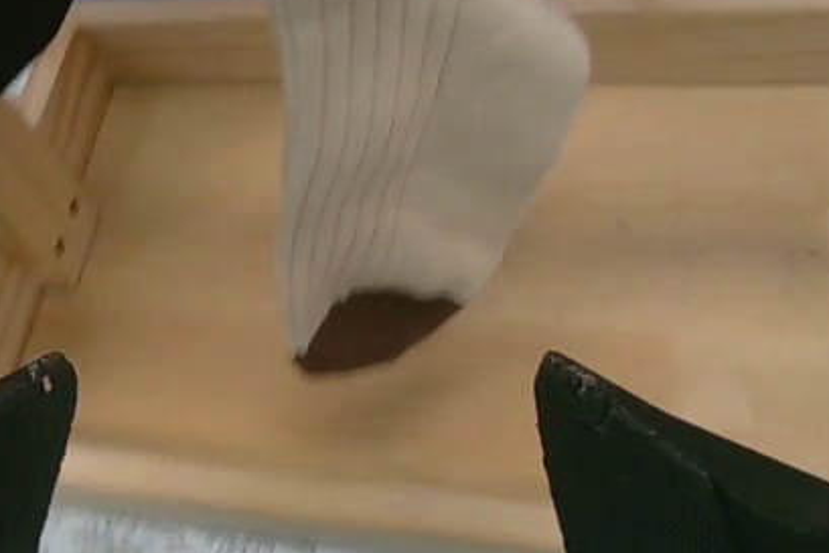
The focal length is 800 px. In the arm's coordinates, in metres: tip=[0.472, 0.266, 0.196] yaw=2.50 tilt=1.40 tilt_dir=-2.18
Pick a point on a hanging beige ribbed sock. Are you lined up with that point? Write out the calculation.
Hanging beige ribbed sock: at (410, 118)
Where the gripper would land if lowered vertically: (386, 522)
Offset right in the picture ≈ 0.024 m
Offset up in the picture ≈ 0.054 m
Picture right, in the arm's axes = (cos(yaw), sin(yaw)) = (cos(2.50), sin(2.50)) = (-0.801, 0.598)
Picture up, in the arm's axes = (-sin(yaw), cos(yaw)) = (-0.598, -0.801)
Move = offset right · picture right + offset up · picture up = 0.024 · (-0.801, 0.598) + 0.054 · (-0.598, -0.801) = (-0.052, -0.029) m
Goal = tip + move = (0.472, 0.266) + (-0.052, -0.029) = (0.420, 0.237) m
Length of the move = √((-0.052)² + (-0.029)²) = 0.060 m
Lined up (within 0.02 m)? 0.060 ≥ 0.02, so no
